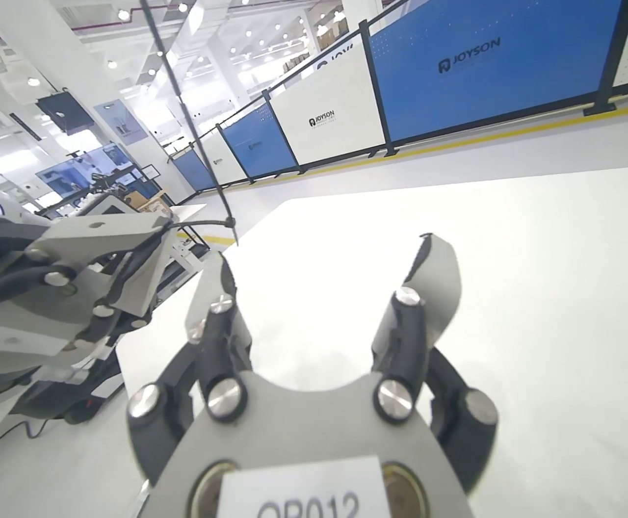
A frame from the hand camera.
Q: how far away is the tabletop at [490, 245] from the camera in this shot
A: 11 inches.
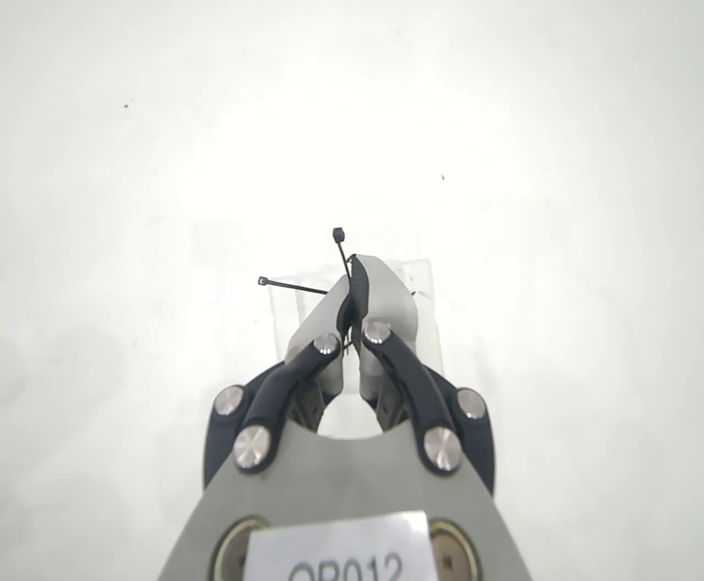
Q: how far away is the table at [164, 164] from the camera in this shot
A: 7 inches.
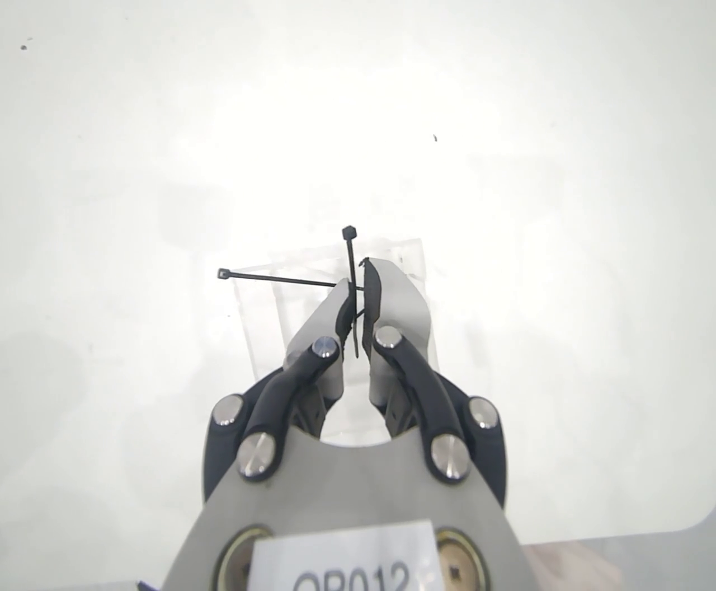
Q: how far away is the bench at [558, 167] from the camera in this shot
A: 6 inches.
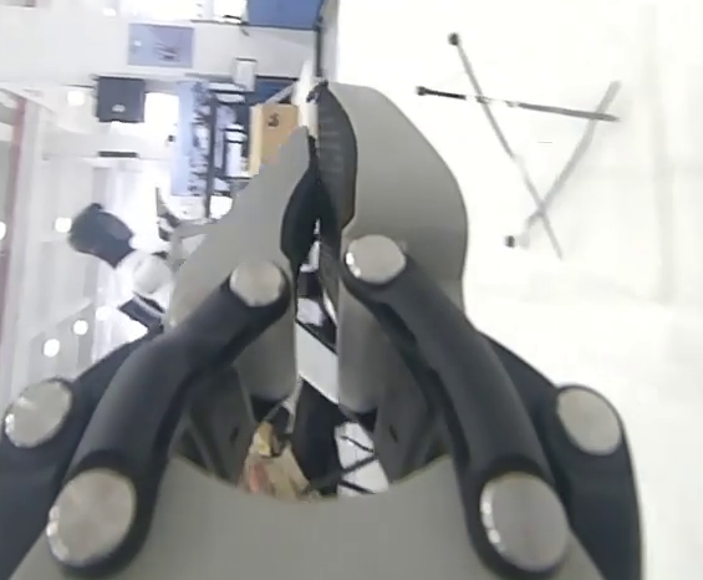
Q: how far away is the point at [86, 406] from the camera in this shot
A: 3 inches.
